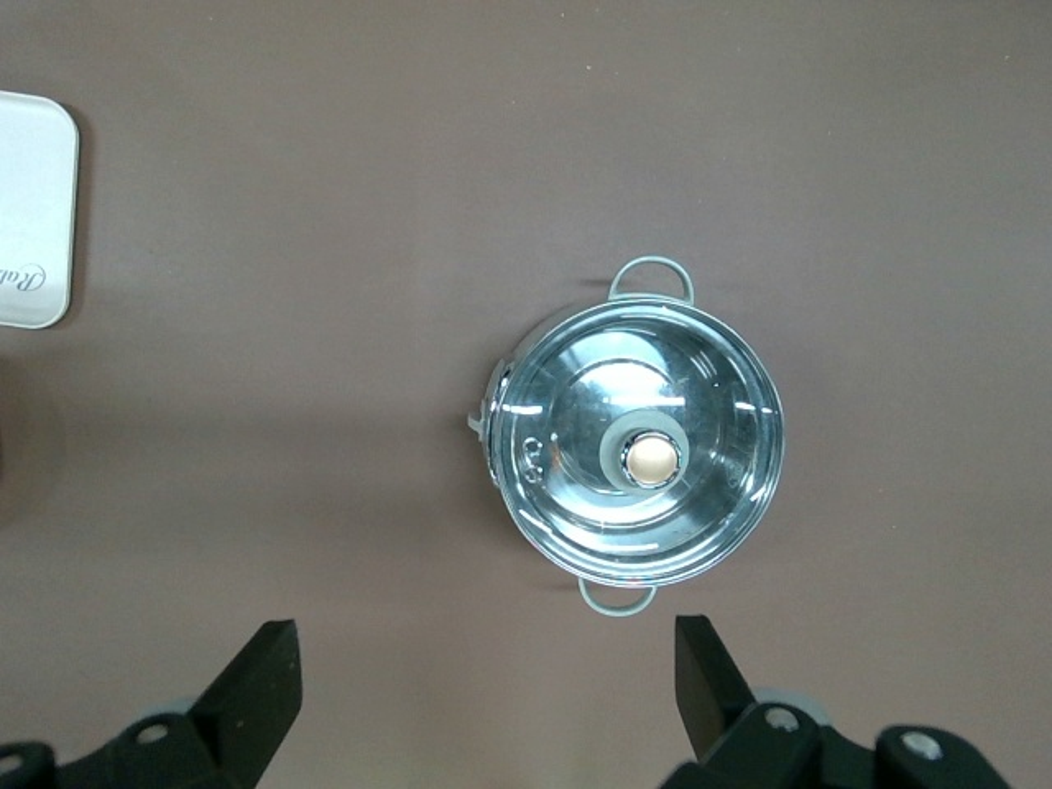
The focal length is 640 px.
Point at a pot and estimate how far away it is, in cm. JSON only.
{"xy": [630, 431], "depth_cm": 48.6}
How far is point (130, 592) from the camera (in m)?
0.664
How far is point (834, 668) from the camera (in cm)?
68.7
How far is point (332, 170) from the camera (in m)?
0.623
